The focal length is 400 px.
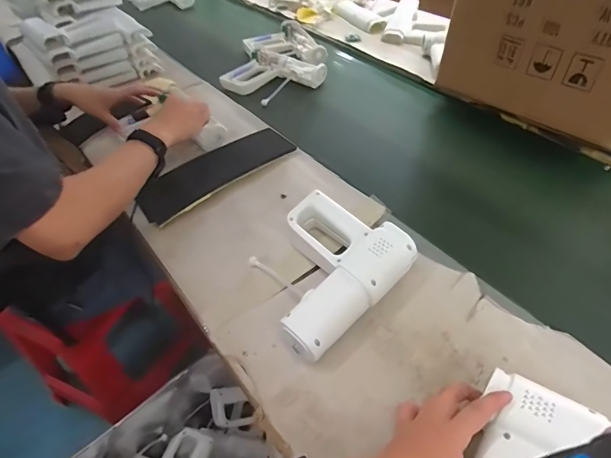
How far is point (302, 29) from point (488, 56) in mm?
615

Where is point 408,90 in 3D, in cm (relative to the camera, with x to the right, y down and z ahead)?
(24.7, -33.5, 96.7)

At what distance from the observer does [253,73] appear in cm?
103.1

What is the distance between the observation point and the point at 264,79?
40.69 inches

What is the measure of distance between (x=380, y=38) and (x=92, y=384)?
1262 millimetres

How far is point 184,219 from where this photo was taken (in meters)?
0.689

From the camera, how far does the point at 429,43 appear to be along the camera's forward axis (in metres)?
1.046

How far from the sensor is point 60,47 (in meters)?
1.013

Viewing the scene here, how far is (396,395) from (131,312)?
1090 mm

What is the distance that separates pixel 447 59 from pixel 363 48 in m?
0.349

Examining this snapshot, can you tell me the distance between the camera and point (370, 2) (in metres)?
1.361

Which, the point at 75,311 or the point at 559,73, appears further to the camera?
the point at 75,311

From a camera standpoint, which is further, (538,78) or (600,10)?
(538,78)

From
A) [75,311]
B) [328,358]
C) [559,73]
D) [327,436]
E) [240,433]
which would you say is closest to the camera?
[327,436]

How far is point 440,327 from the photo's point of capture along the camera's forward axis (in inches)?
20.46

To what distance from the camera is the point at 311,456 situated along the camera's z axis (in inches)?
16.82

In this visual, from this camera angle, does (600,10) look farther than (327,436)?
Yes

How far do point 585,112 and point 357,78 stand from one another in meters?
0.498

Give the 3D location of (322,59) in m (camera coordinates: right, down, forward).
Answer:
(0.045, -0.450, 1.058)

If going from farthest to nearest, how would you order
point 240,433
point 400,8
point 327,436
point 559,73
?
point 400,8
point 240,433
point 559,73
point 327,436

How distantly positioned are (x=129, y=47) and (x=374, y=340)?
3.235 feet

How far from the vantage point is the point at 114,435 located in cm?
81.9

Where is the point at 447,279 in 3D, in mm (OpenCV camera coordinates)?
(198, 71, 560)
